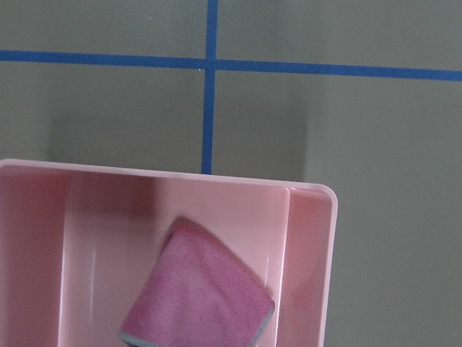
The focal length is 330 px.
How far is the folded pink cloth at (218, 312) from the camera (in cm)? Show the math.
Physical size ≈ 12.5 cm
Endpoints: (148, 277), (260, 334)
Size in the image = sqrt((260 - 148)^2 + (334 - 277)^2) = 126 px
Depth = focal length * physical size / size in the image = 330 * 12.5 / 126 = 32.7 cm
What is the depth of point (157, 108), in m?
0.329
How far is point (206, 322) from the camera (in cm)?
32.4
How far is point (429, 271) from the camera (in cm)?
35.1
